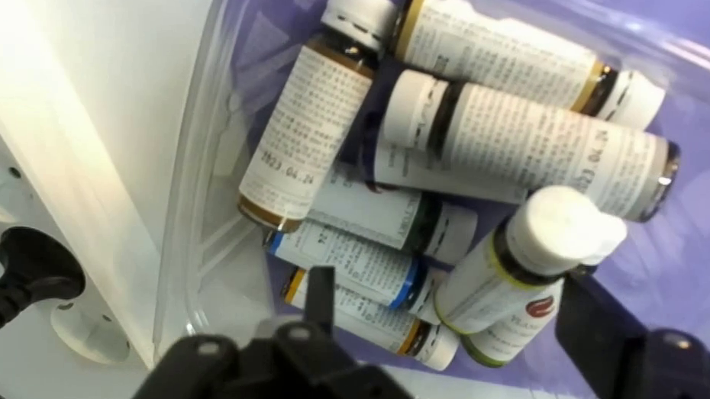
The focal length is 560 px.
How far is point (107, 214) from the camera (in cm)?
24.5
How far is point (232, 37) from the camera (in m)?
0.197
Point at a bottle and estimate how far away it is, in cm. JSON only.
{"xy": [336, 64], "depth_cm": 16.1}
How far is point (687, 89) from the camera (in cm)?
17.1
